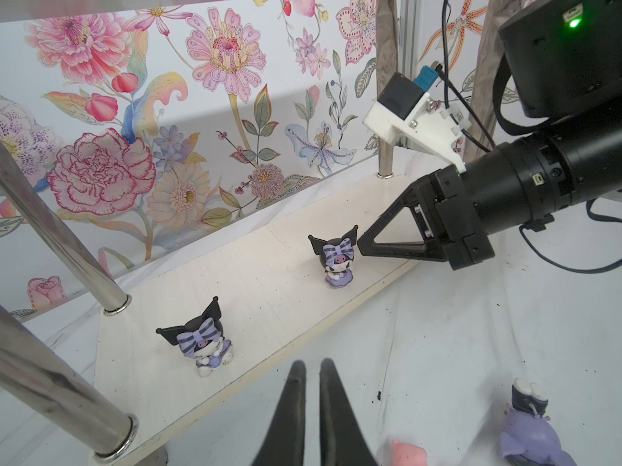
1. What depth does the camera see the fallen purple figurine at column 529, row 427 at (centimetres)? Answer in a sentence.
The depth of the fallen purple figurine at column 529, row 427 is 21.0 centimetres.
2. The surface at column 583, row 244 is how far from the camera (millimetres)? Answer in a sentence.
Measured from the camera, the surface at column 583, row 244 is 384 millimetres away.
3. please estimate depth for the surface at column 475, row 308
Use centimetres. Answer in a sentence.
In this image, the depth of the surface at column 475, row 308 is roughly 33.0 centimetres.
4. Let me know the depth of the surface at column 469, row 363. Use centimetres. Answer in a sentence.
In this image, the depth of the surface at column 469, row 363 is roughly 28.2 centimetres.
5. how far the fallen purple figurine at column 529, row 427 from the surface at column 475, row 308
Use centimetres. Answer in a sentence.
The surface at column 475, row 308 lies at a distance from the fallen purple figurine at column 529, row 427 of about 13.7 centimetres.
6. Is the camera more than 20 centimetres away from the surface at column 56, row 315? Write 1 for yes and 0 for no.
1
